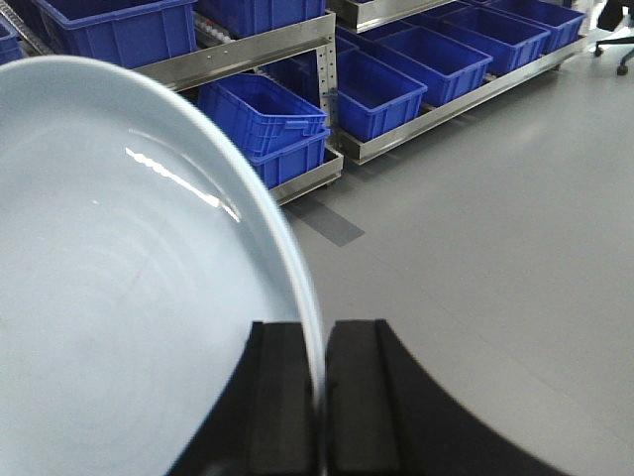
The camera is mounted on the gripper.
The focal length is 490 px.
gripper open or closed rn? closed, or nearly so
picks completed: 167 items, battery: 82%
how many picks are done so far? 167 items have been picked so far.
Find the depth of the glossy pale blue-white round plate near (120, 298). 0.16 m
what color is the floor grey
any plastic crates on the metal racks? Yes, there are several crates on the racks.
